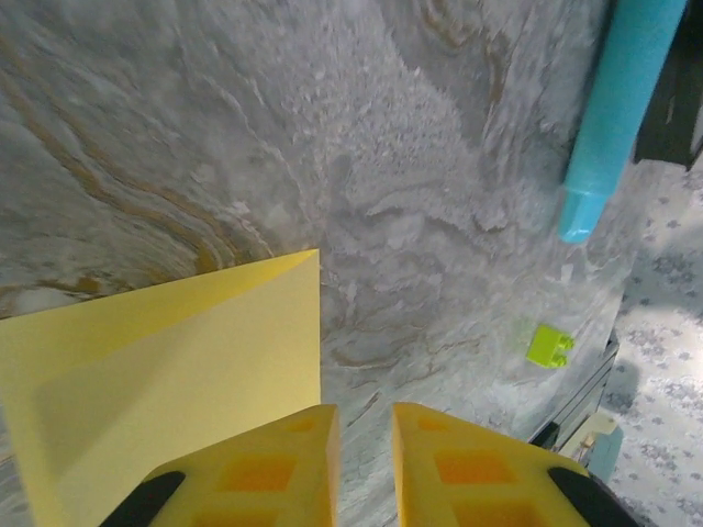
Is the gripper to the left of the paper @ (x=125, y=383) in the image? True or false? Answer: false
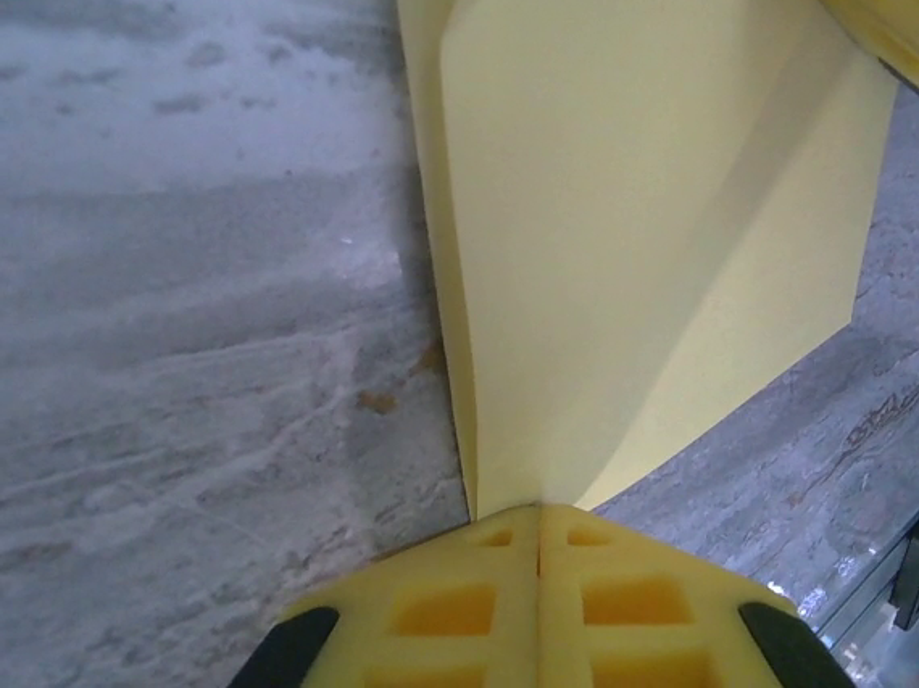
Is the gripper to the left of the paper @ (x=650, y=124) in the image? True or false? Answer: true
